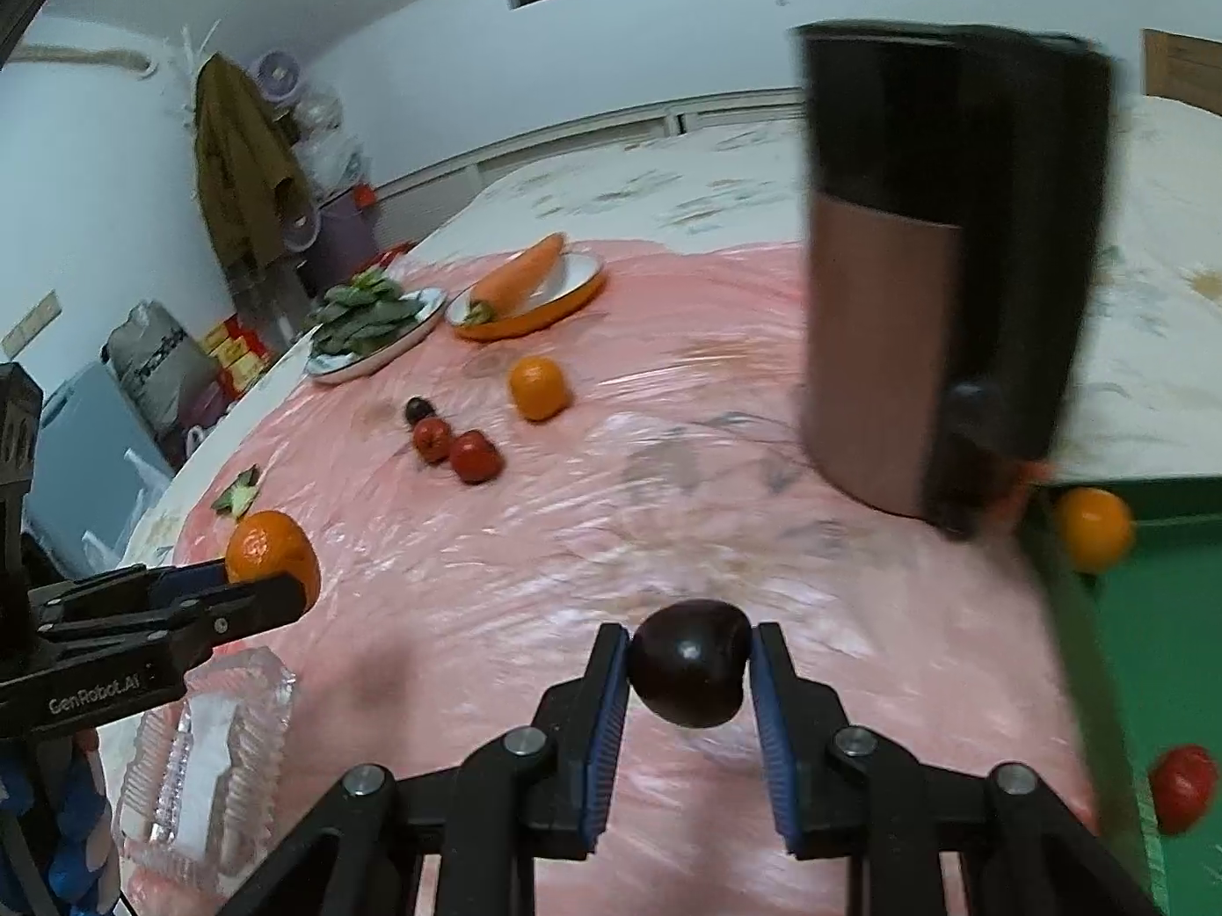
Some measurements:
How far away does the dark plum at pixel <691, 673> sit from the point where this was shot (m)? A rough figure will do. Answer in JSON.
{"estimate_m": 0.11}
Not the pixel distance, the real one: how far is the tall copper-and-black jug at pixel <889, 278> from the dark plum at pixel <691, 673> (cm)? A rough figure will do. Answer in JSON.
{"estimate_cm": 17}
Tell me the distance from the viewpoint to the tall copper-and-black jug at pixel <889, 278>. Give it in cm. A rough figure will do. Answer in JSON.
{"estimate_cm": 20}
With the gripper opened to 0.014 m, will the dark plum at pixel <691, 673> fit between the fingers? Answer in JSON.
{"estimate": false}
